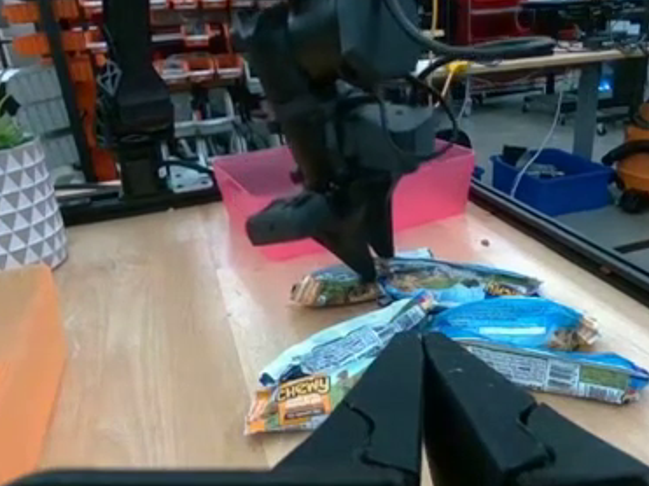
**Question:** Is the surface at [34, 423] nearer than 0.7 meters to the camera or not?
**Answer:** Yes.

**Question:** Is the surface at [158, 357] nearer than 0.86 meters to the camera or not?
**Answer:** Yes.

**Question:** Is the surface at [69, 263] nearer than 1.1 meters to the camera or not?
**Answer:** Yes.

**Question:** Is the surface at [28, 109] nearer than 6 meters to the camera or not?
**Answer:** Yes.

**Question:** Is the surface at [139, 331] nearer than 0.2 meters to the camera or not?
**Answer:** No.

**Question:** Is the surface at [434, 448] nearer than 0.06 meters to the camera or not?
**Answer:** No.

